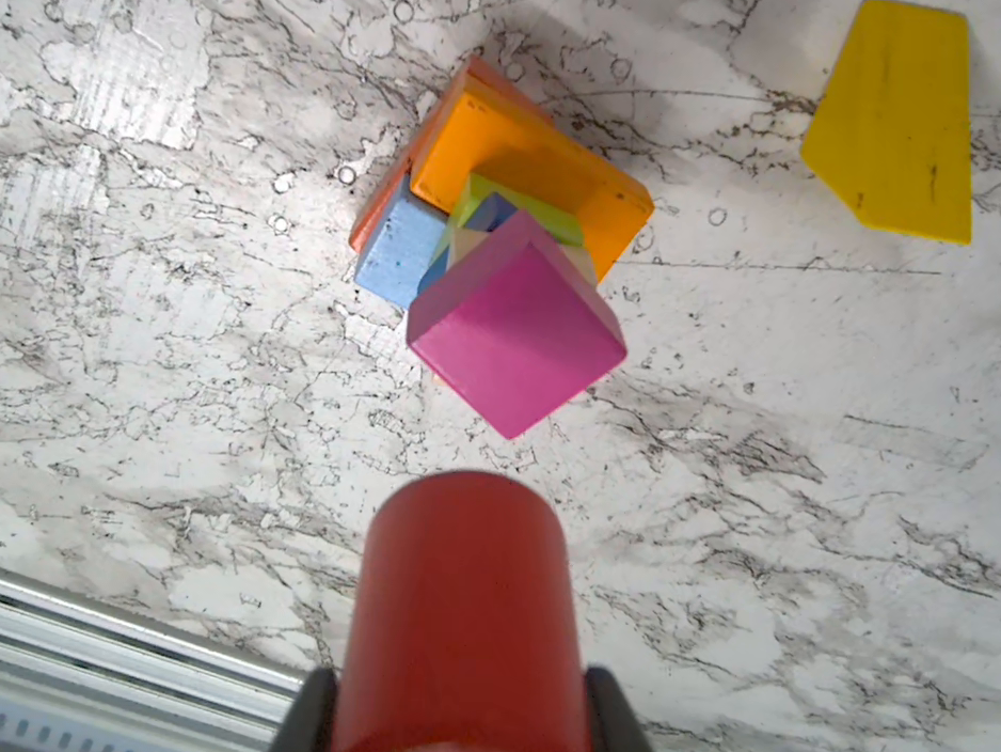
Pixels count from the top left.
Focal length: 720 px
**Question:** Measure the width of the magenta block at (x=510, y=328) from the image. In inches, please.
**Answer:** approx. 1.2 in

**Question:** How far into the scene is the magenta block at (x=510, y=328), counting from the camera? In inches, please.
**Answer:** approx. 5.1 in

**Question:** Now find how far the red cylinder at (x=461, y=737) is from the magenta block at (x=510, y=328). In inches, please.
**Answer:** approx. 2.7 in

